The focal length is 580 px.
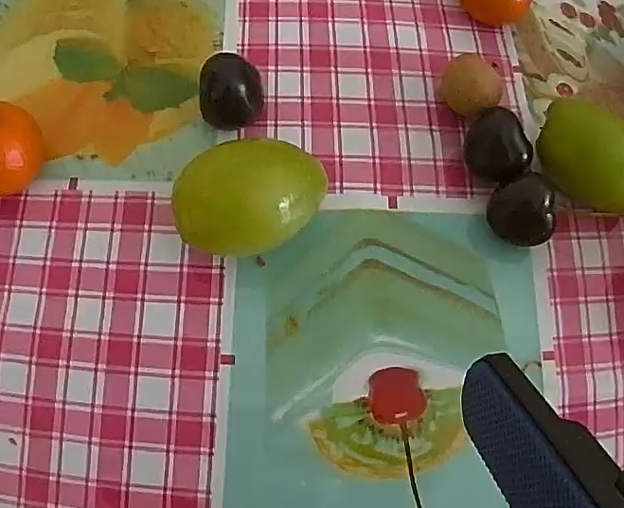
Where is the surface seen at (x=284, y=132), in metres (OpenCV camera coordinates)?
(-0.011, -0.048, 0.229)

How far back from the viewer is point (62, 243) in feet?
0.69

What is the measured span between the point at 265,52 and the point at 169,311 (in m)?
0.12

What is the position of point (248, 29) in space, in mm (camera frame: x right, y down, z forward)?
(-26, -99, 243)

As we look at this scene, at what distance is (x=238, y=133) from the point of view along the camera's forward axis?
0.23 m

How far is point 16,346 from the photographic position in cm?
19.5

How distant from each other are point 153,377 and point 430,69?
0.17 meters

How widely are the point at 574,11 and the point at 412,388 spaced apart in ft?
0.67

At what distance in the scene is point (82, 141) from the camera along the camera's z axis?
0.728ft

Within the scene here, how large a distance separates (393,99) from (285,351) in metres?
0.11

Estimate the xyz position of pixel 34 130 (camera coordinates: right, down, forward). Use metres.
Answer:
(-0.106, -0.046, 0.201)

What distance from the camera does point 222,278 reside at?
0.21 metres

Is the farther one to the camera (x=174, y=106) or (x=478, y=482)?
(x=174, y=106)

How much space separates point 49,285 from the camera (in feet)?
0.67

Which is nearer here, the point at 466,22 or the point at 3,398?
the point at 3,398

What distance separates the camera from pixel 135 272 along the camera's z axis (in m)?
0.21

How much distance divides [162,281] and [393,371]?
8.9cm

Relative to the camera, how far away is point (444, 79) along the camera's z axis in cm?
22.4

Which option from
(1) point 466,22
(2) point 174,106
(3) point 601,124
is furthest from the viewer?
(1) point 466,22

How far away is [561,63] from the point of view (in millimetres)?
250

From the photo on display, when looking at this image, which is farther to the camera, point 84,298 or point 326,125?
point 326,125

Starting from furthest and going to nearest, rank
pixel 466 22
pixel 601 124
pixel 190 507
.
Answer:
pixel 466 22
pixel 601 124
pixel 190 507

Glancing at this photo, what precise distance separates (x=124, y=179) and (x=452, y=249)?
0.13 m
